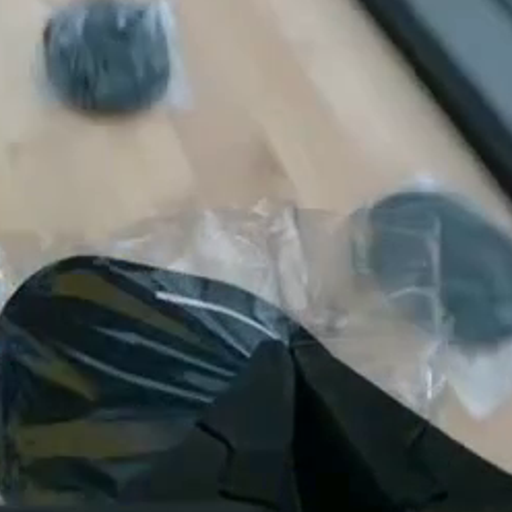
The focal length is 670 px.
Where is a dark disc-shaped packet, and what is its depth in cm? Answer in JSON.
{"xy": [104, 34], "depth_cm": 39.7}
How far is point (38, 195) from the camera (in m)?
0.356
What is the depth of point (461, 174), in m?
0.388
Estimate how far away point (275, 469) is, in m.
0.064
